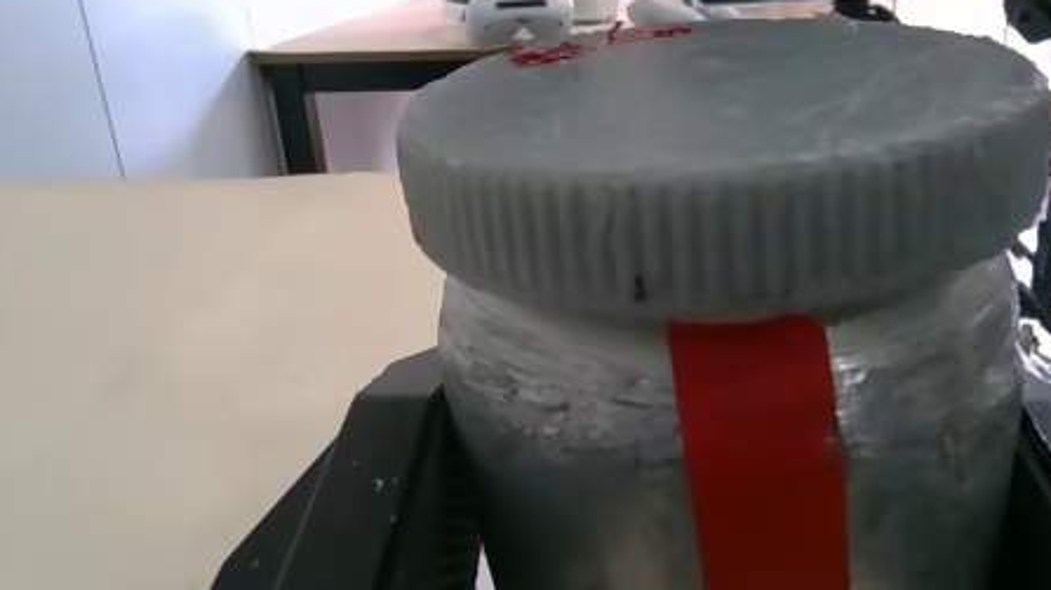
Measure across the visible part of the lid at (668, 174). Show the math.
Real size ≈ 4.5 cm
Endpoints: (402, 190), (1045, 153)
Size in the image = √((1045 - 402)² + (190 - 153)²) = 644 px
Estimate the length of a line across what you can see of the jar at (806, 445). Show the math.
Real size ≈ 4.2 cm
Endpoints: (462, 445), (1012, 445)
Size in the image = 1012 - 462 = 550 px
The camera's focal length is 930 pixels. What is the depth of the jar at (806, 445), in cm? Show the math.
Distance from the camera = focal length · real size / size in the image = 930 · 4.2 / 550 = 7.1 cm
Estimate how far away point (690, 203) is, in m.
0.055
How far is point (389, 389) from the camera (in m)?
0.080
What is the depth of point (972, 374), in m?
0.064
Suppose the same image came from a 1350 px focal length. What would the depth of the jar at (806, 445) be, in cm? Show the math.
Distance from the camera = focal length · real size / size in the image = 1350 · 4.2 / 550 = 10.3 cm
